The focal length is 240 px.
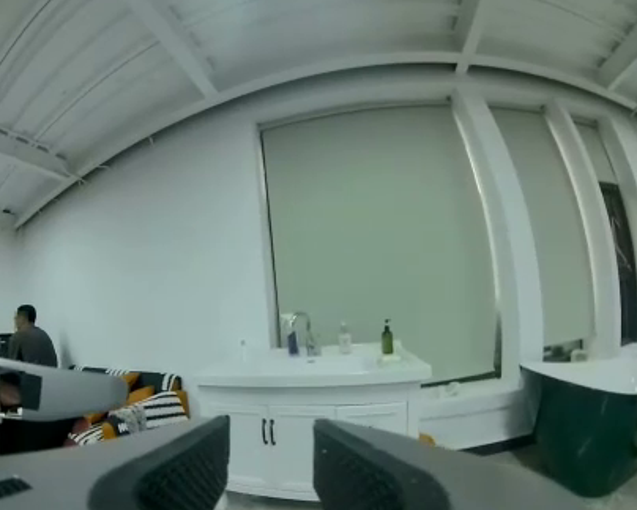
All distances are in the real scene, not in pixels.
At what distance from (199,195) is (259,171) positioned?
487mm

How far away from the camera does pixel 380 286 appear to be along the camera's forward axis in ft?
5.178

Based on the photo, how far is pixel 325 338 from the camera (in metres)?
1.522

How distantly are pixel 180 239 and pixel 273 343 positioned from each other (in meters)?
1.042

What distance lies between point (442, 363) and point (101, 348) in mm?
2814

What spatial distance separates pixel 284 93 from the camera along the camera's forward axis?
181.4 centimetres

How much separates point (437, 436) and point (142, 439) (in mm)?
1684

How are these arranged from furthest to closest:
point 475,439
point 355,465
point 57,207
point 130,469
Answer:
point 57,207 → point 475,439 → point 355,465 → point 130,469

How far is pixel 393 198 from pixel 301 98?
104.6cm

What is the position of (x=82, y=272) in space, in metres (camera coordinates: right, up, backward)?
(-2.332, -0.065, -1.674)

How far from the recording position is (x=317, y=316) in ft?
5.104

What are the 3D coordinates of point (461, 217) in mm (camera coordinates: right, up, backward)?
(1012, 290, -1645)

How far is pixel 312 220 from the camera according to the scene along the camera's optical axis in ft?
5.583

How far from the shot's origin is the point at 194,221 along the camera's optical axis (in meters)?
1.614

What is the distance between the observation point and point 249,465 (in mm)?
798

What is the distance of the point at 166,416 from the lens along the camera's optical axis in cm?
103.5

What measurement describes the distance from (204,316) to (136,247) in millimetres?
925

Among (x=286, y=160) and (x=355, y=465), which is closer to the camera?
(x=355, y=465)

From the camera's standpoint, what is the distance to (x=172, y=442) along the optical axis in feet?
0.189

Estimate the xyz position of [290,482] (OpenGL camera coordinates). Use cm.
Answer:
(-7.8, -100.5, -76.3)

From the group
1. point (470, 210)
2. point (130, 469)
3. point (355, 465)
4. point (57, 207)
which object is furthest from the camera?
point (57, 207)

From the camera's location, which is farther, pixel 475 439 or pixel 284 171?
pixel 284 171

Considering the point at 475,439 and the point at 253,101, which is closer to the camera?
the point at 475,439
